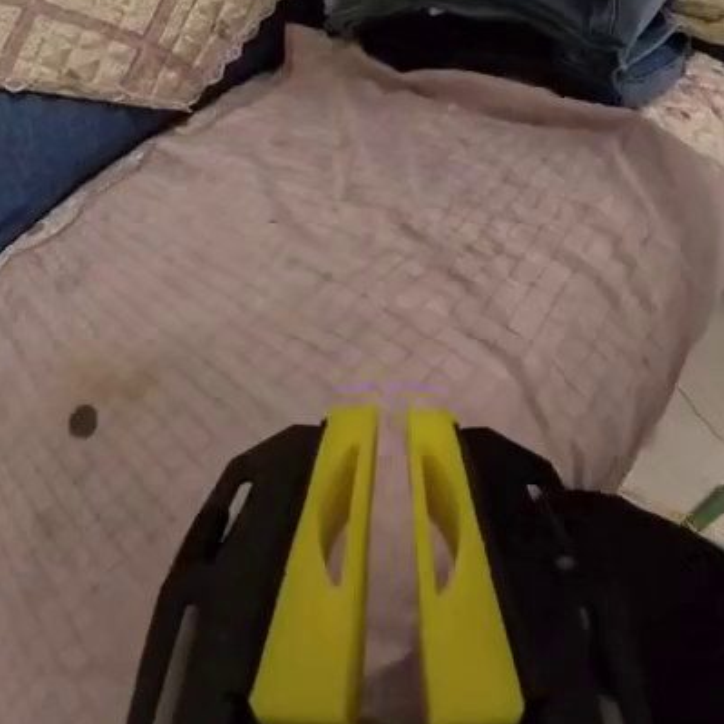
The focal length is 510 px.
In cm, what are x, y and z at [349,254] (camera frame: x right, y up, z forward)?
(-1.4, 11.4, 53.5)

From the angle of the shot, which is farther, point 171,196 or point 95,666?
point 171,196

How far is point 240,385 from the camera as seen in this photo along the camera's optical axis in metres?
0.45

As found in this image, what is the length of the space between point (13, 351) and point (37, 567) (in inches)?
12.10

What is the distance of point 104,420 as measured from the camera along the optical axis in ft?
1.50

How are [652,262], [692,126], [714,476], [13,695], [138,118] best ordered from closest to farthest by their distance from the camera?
[13,695] → [652,262] → [692,126] → [138,118] → [714,476]

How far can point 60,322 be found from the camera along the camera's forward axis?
0.57 metres

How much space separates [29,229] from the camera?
78.3 cm

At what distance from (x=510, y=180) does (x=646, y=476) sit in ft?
2.90

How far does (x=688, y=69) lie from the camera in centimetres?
77.9

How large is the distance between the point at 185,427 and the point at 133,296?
0.22 m

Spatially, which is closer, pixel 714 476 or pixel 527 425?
pixel 527 425

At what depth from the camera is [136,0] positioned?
71.1cm

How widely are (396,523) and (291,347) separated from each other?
0.635 ft

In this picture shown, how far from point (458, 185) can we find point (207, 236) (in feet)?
1.01

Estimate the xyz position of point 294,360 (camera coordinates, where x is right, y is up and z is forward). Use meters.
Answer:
(-0.061, 0.002, 0.458)

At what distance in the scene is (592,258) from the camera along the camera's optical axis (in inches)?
19.28

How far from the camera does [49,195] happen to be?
0.77 m

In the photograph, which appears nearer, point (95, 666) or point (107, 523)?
point (95, 666)

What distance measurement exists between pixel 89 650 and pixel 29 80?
31.51 inches

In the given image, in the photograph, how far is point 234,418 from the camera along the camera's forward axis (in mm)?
430

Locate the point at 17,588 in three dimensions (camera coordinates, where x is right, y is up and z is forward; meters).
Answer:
(-0.303, -0.186, 0.356)

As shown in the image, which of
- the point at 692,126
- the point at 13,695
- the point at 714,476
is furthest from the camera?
the point at 714,476
